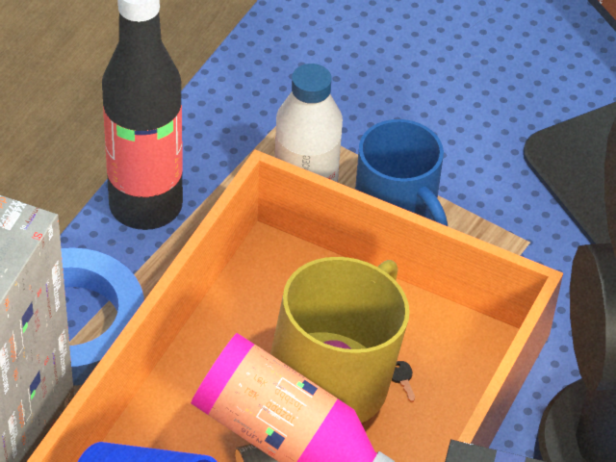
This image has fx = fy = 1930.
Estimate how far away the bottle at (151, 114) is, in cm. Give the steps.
Actual span ≈ 5.8 cm
Edge pixels: (104, 115), (181, 114)
Span in pixels = √((181 − 104)² + (115 − 114)²) = 77 px
Distance = focal length × actual span ÷ span in pixels = 1930 × 5.8 ÷ 77 = 145.4 cm
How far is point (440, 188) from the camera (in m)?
1.590
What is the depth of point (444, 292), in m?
1.506
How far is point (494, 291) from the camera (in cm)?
147.6
